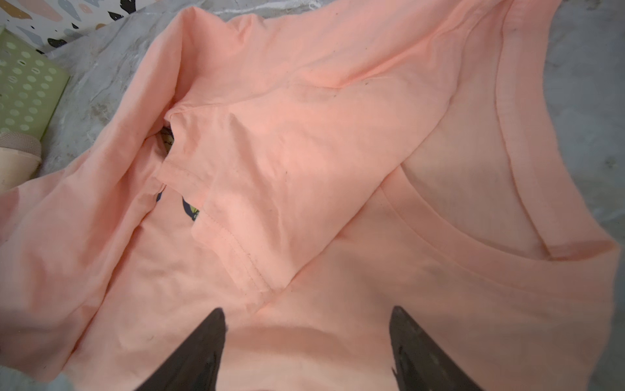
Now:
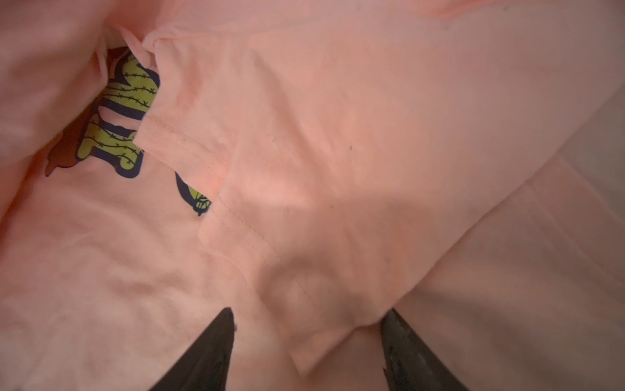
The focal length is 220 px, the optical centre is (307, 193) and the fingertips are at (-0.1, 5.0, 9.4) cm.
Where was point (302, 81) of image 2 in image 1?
[260, 132]
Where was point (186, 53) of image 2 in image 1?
[190, 120]
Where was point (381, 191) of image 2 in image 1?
[302, 199]
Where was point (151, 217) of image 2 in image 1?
[167, 226]
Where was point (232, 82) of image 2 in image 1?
[218, 135]
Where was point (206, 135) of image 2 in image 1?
[201, 170]
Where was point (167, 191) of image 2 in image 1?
[176, 208]
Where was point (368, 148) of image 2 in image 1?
[297, 172]
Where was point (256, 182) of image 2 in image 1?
[224, 197]
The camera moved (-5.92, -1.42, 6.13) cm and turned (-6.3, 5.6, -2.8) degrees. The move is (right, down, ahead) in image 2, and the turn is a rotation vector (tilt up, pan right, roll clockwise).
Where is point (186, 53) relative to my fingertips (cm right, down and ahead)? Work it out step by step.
In image 1: (190, 120)
Lens distortion: small
With the camera's turn undone = (190, 120) rotated by (6.3, -5.6, 2.8) degrees = (159, 80)
Disparity in x = 159 - 186 = -27 px
Pixels from centre = 159 - 307 = -148 px
Depth = (focal length * move right - pixels from centre * move ahead) / disparity = (220 * (-5.92) - (-148) * 6.13) / (-27) = (-1302.4 - (-907.24)) / (-27) = -395.16 / (-27) = 14.6 cm
Right of the camera: about -8.0 cm
Down from the camera: about -8.7 cm
From the fingertips = (right, down, depth) - fingertips = (-8.0, -8.7, 14.6) - (-0.1, 5.0, 9.4) = (-7.9, -13.7, 5.2) cm
If I closed now, would that point be between the fingertips? no
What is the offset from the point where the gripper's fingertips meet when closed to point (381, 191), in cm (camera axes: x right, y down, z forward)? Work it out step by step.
In image 1: (302, 199)
Lens distortion: small
With the camera's turn undone = (302, 199) rotated by (6.3, -5.6, 2.8) degrees = (281, 174)
Disparity in x = 281 - 381 = -100 px
Pixels from centre = 281 - 307 = -26 px
Depth = (focal length * move right - pixels from centre * move ahead) / disparity = (220 * (-5.92) - (-26) * 6.13) / (-100) = (-1302.4 - (-159.38)) / (-100) = -1143.02 / (-100) = 11.4 cm
Right of the camera = (x - centre x) * depth / focal length = (381 - 307) * 11.4 / 220 = 3.8 cm
Down from the camera = (y - centre y) * depth / focal length = (191 - 193) * 11.4 / 220 = -0.1 cm
From the fingertips = (right, down, depth) - fingertips = (3.8, -0.1, 11.4) - (-0.1, 5.0, 9.4) = (3.9, -5.1, 2.0) cm
If I closed now, would that point be between the fingertips? no
